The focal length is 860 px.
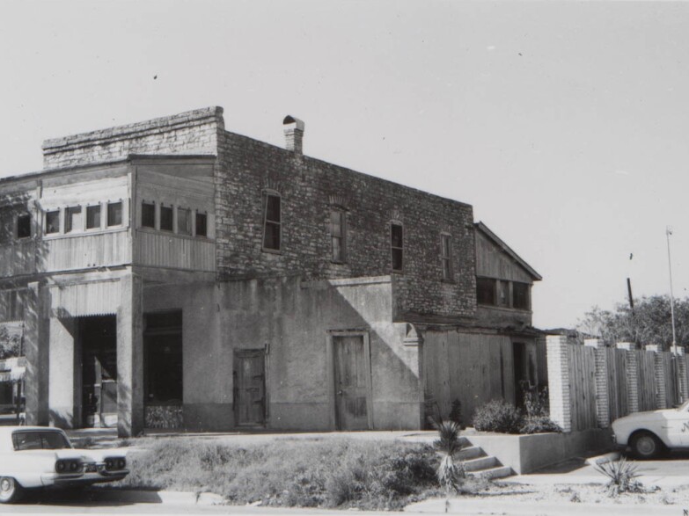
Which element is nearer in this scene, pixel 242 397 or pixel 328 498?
pixel 328 498

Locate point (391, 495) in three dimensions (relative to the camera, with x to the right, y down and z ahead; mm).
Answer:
(699, 3561, 12834)

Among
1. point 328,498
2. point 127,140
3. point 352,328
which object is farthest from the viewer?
point 127,140

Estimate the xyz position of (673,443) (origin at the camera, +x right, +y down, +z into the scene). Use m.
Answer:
(6.76, 3.81, 17.49)

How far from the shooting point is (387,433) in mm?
18784

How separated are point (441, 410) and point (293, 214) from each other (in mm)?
7882

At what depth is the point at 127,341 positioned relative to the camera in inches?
783

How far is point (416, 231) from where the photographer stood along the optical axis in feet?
101

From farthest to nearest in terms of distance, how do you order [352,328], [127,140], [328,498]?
[127,140] > [352,328] > [328,498]

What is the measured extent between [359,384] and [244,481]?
6897 mm

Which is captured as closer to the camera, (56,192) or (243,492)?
(243,492)

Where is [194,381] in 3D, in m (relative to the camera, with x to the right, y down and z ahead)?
(-3.90, 3.21, 22.41)

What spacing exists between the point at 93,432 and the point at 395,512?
12586 mm

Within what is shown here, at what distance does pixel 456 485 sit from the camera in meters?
13.1

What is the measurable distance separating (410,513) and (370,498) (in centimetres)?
85

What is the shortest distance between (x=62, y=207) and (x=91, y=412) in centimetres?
659

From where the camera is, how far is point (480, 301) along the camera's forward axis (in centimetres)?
3463

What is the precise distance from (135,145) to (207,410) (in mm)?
8229

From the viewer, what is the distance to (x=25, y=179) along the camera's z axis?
21772mm

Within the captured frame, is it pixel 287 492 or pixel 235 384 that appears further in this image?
pixel 235 384

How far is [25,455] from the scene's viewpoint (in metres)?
13.6

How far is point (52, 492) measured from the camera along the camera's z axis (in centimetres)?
1501

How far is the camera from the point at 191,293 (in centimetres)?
2272
